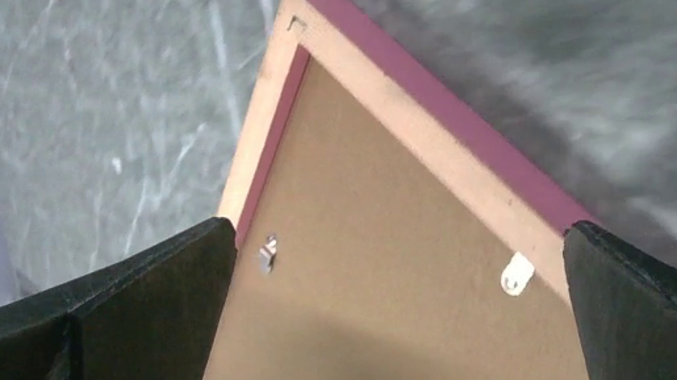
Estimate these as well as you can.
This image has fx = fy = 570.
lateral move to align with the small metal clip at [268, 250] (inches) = 2.6 to the left
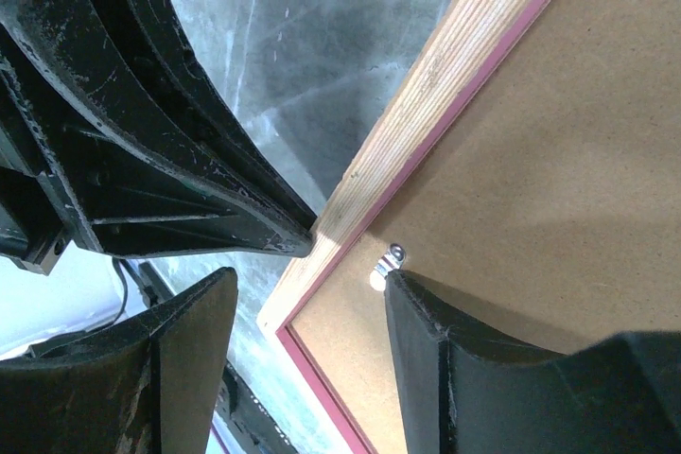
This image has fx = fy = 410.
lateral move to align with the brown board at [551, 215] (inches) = 2.5 to the right
